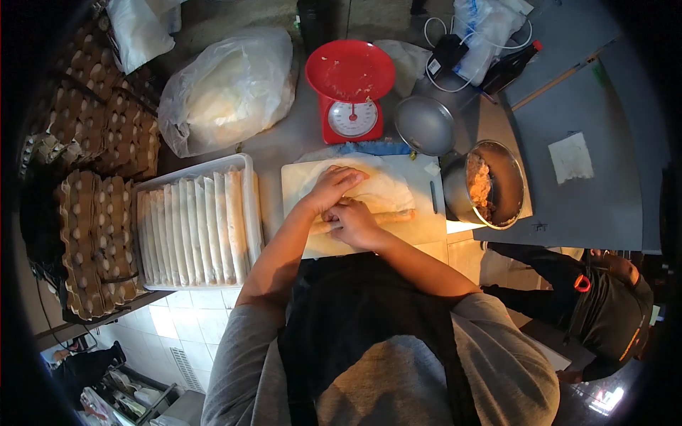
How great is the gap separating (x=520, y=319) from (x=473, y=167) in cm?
114.8

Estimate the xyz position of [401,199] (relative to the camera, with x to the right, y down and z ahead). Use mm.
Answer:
(128, -43, 477)

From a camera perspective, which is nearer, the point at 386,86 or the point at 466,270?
the point at 386,86

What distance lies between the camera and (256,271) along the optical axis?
0.315 meters

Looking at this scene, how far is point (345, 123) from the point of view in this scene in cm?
45.0

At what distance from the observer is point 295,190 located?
1.504 ft

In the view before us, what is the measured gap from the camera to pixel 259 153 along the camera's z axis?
1.609 feet

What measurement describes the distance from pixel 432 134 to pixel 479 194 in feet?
0.670

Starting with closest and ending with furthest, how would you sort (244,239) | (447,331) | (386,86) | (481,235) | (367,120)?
(447,331), (386,86), (244,239), (367,120), (481,235)

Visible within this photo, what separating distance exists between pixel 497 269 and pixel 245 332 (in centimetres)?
168.8

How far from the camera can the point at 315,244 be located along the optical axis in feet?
1.533

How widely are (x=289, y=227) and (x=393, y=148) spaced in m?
0.307

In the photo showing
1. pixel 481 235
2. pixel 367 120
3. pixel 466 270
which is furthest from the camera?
pixel 466 270

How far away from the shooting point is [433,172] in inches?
18.63

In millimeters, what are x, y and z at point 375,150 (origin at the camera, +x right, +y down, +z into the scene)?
(70, -157, 486)

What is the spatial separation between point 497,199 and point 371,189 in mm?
364

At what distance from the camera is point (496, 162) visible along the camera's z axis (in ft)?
1.487

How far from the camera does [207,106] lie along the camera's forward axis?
1.298 ft

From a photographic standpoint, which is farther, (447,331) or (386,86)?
(386,86)

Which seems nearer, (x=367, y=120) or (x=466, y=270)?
(x=367, y=120)

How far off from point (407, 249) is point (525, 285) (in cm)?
173.3

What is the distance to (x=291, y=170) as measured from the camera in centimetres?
46.0

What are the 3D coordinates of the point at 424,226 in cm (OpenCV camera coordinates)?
(18.4, 1.9, 48.1)
